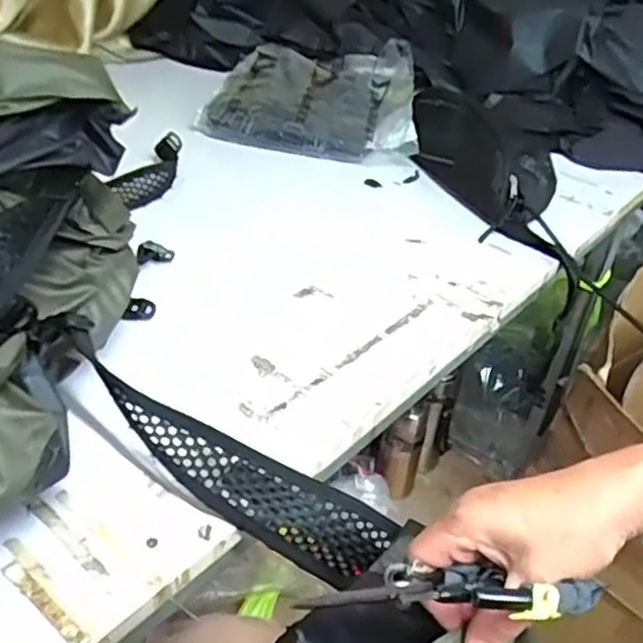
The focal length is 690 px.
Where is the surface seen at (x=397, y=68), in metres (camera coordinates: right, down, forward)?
(0.105, -0.349, 0.964)

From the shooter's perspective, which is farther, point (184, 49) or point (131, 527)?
point (184, 49)

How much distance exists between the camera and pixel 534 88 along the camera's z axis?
107.2cm

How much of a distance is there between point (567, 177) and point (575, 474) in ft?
2.104

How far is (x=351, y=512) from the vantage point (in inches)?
18.47

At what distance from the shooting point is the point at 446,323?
0.647 metres

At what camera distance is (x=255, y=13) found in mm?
1201

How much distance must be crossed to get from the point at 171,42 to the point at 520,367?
2.553 feet

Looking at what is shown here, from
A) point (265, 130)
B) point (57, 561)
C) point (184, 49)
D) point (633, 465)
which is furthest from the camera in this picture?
point (184, 49)

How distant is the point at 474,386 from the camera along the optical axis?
3.819 ft

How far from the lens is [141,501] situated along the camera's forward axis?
0.461 m

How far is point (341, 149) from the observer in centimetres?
87.8

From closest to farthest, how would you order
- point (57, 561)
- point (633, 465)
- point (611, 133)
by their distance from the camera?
point (633, 465), point (57, 561), point (611, 133)

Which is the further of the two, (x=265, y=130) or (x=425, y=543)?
(x=265, y=130)

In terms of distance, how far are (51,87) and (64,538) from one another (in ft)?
1.073

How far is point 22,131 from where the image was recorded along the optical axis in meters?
0.507

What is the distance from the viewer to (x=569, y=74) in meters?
1.074

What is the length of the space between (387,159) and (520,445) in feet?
1.918

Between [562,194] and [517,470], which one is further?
[517,470]

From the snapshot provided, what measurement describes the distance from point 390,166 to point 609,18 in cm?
47.7

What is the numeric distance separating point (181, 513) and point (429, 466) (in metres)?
0.826

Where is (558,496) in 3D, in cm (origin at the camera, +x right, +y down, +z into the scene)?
(12.5, 9.2, 36.5)

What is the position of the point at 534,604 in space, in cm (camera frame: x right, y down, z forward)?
(10.3, 13.7, 33.4)
